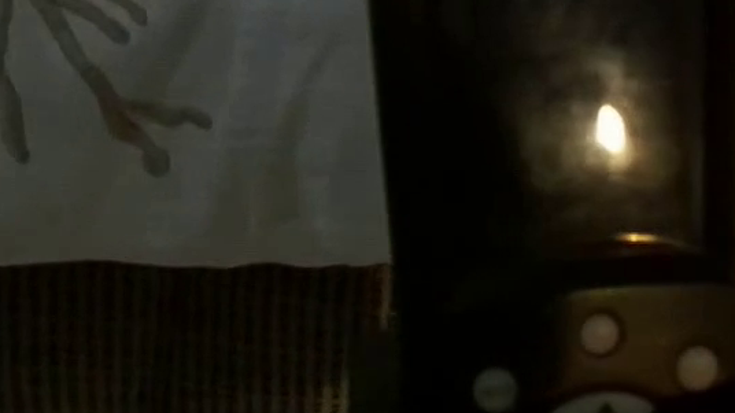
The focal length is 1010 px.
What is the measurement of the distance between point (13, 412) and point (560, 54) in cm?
21.7

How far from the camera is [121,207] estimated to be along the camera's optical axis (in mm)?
224

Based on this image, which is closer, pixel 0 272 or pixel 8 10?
pixel 8 10

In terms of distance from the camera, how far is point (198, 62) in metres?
0.217

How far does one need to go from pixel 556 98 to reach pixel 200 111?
0.347 ft

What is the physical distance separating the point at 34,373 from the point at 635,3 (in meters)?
0.215

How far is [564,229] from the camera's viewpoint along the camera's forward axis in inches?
5.37

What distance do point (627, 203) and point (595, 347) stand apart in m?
0.020

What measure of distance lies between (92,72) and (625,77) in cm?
12.2

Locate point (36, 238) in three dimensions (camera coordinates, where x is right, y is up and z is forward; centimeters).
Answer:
(-7.3, -0.7, 22.6)

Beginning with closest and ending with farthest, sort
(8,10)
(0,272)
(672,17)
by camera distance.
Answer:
1. (672,17)
2. (8,10)
3. (0,272)

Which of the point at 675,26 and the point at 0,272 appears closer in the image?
the point at 675,26

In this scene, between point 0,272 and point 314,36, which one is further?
point 0,272

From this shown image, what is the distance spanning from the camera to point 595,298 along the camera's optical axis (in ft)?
0.448

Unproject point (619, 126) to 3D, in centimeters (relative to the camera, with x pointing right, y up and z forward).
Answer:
(3.4, 1.1, 13.4)

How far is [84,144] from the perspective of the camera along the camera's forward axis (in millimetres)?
216

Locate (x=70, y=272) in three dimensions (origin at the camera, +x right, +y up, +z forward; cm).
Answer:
(-8.2, -1.8, 27.9)

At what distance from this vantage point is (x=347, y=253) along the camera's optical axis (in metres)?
0.239

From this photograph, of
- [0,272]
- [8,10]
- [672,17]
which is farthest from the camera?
[0,272]

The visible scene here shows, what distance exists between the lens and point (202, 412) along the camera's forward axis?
293mm

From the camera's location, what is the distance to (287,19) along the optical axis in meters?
0.218

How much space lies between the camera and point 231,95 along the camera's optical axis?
0.220m
